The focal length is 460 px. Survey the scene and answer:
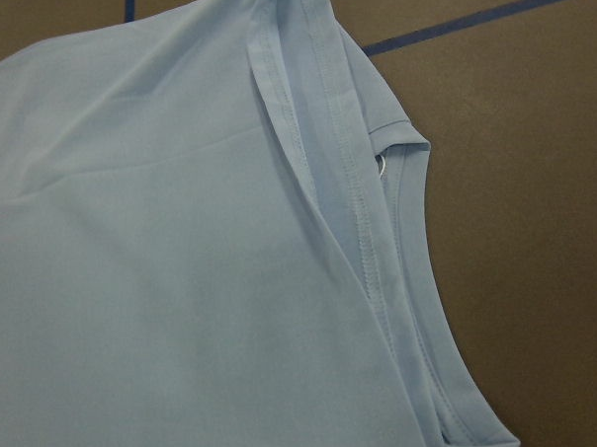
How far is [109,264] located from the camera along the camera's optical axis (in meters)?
0.300

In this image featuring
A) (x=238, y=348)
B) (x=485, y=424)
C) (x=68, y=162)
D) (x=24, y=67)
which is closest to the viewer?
(x=485, y=424)

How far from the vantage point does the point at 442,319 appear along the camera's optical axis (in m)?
0.234

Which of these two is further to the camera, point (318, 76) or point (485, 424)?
point (318, 76)

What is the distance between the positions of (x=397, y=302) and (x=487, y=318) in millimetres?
44

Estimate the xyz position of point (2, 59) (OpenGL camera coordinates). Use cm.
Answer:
(-28.3, 15.7, -43.3)

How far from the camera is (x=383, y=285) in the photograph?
0.802 ft

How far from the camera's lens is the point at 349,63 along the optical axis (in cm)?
31.3

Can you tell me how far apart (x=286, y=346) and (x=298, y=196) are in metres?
0.090

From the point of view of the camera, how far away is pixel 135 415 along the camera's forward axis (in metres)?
0.254

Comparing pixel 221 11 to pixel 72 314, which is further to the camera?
pixel 221 11

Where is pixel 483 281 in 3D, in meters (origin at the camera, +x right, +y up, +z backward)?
(0.095, -0.030, -0.236)

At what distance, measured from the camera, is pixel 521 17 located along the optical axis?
0.295 metres

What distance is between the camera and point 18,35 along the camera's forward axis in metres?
0.443

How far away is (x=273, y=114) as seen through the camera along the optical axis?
0.297 meters

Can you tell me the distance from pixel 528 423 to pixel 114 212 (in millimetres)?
275

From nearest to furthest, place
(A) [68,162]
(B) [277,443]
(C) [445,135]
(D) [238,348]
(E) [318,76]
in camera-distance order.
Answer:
(B) [277,443] < (D) [238,348] < (C) [445,135] < (E) [318,76] < (A) [68,162]

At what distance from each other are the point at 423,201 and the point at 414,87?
0.083m

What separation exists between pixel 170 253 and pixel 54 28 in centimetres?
29.0

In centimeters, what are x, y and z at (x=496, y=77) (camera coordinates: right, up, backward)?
(12.2, 9.0, -28.2)

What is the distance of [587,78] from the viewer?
266mm

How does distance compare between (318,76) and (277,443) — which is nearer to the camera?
(277,443)

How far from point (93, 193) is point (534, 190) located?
0.940ft
